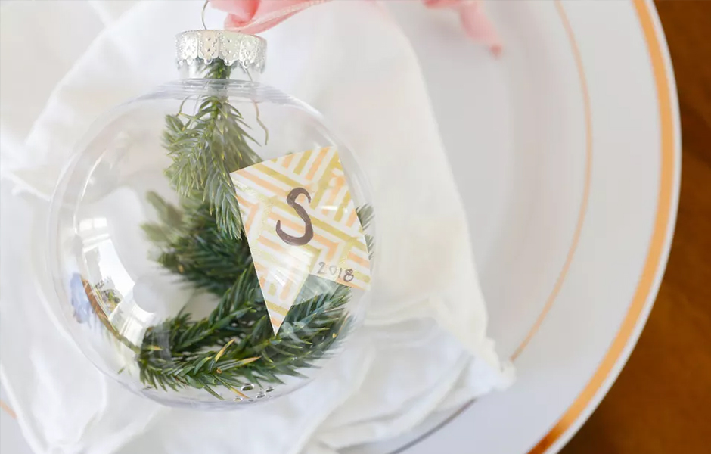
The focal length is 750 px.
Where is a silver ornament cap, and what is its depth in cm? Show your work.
Pixel: (221, 48)
Opposite edges: (175, 44), (265, 52)
Size in pixels = √((265 − 175)² + (52 − 44)²) = 90 px
Physical size ≈ 2.2 cm
Depth = focal length × physical size ÷ size in pixels = 750 × 2.2 ÷ 90 = 18.3 cm
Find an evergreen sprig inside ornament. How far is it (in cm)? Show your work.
Pixel: (225, 268)
Opposite edges: (205, 66), (243, 396)
Size in pixels = √((243 − 205)² + (396 − 66)²) = 332 px
Physical size ≈ 8.4 cm
Depth = focal length × physical size ÷ size in pixels = 750 × 8.4 ÷ 332 = 19.0 cm
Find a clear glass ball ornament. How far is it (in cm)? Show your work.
Pixel: (197, 242)
Opposite edges: (203, 405), (209, 30)
Size in pixels = √((209 − 203)² + (405 − 30)²) = 375 px
Physical size ≈ 9.7 cm
Depth = focal length × physical size ÷ size in pixels = 750 × 9.7 ÷ 375 = 19.4 cm
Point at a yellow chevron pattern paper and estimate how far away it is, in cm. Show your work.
Pixel: (300, 226)
Opposite edges: (277, 331), (288, 155)
Size in pixels = √((288 − 277)² + (331 − 155)²) = 176 px
Physical size ≈ 4.3 cm
Depth = focal length × physical size ÷ size in pixels = 750 × 4.3 ÷ 176 = 18.3 cm
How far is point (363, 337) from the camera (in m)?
0.218
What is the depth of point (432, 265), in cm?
21.5
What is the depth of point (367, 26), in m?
0.219
